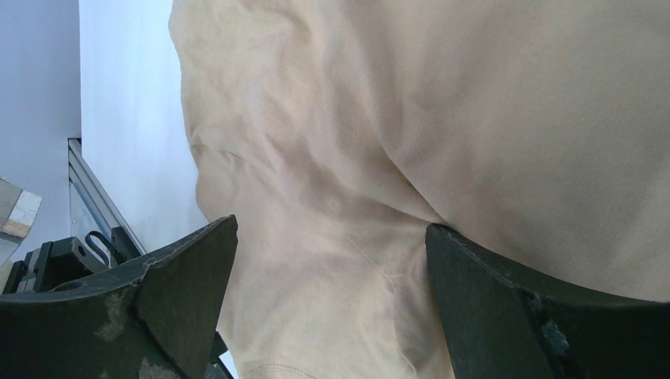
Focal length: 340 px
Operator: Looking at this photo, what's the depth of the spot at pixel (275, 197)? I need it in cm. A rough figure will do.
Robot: ~20cm
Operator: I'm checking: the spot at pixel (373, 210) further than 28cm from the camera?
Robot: no
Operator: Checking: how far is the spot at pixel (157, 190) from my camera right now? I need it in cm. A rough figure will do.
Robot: ~34cm
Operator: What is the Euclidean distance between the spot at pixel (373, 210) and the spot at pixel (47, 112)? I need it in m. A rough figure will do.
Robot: ~0.56m
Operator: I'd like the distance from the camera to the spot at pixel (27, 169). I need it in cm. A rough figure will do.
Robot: ~52cm
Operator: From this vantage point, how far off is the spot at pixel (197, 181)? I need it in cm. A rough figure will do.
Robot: ~26cm
